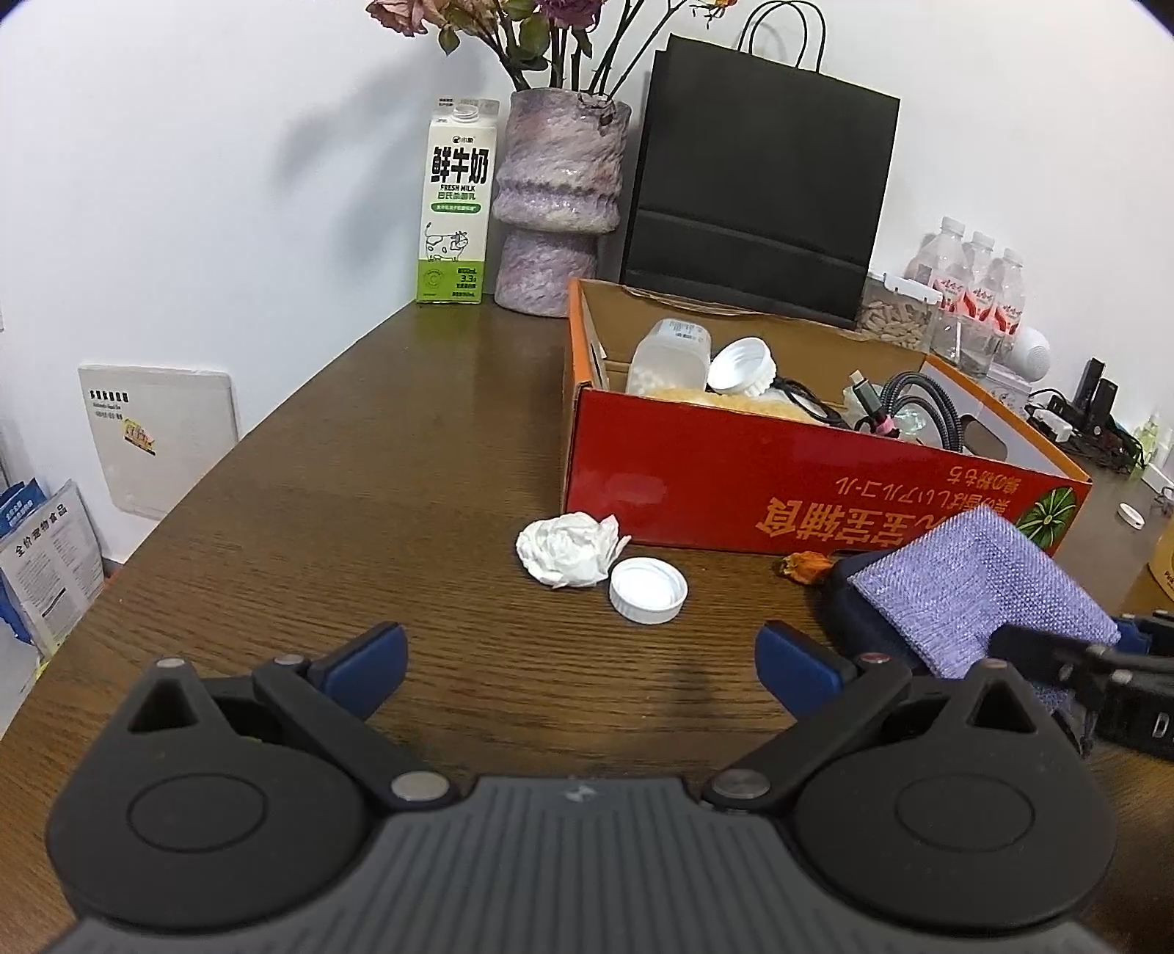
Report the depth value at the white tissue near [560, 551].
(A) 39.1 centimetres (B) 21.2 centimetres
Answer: B
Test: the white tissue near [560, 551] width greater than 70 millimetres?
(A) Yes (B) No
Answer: B
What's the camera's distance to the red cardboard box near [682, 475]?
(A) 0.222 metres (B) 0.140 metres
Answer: A
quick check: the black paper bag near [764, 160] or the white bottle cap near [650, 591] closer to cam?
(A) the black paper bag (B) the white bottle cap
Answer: B
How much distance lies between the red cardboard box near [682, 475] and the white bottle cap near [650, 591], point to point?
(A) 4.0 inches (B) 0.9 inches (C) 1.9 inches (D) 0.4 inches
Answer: C
